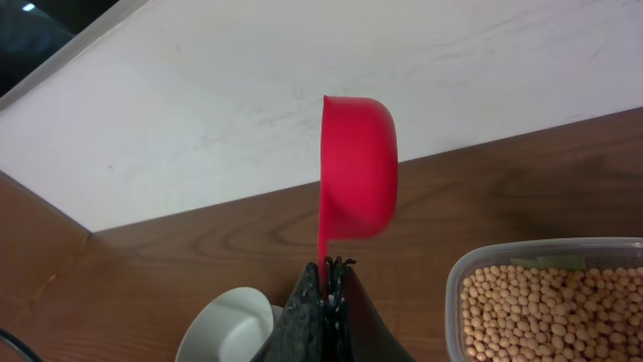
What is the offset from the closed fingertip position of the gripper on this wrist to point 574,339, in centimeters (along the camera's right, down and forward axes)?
(17.3, 7.3, 12.4)

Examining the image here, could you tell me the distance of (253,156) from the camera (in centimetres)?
58.1

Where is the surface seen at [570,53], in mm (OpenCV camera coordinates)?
(282, -141, 361)

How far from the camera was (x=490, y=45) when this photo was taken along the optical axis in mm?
374

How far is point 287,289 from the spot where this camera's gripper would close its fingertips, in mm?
370

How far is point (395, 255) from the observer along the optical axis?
40.0 centimetres

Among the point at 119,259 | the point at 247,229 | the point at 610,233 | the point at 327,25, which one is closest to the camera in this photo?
the point at 610,233

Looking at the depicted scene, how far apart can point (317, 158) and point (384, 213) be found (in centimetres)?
45.1

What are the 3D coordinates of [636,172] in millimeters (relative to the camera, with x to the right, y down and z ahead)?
(326, -7, 331)

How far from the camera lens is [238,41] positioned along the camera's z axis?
438mm

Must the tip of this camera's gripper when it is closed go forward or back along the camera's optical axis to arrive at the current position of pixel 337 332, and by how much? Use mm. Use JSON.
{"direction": "back", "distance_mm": 29}

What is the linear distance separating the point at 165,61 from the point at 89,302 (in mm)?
532

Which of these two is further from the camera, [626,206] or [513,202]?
[513,202]

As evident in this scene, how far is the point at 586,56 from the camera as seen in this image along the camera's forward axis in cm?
35.9

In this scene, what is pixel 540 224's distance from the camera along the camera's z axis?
0.341 m

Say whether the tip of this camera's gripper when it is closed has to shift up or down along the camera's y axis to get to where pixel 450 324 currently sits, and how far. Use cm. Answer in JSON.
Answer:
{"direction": "down", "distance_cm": 7.6}

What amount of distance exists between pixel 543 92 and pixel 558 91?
16 mm

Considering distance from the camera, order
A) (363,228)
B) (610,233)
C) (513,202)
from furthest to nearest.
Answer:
(513,202)
(610,233)
(363,228)

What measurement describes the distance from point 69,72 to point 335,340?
26.39 inches

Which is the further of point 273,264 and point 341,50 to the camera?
point 273,264

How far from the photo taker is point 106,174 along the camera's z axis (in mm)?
721

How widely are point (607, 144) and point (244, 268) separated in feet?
1.657

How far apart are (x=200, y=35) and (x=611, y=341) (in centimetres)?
52.1

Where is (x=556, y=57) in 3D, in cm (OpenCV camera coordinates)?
(27.0, -13.8, 36.7)

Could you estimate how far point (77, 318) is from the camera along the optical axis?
65.2cm

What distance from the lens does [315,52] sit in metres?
0.426

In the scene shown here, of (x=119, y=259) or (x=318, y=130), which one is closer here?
(x=318, y=130)
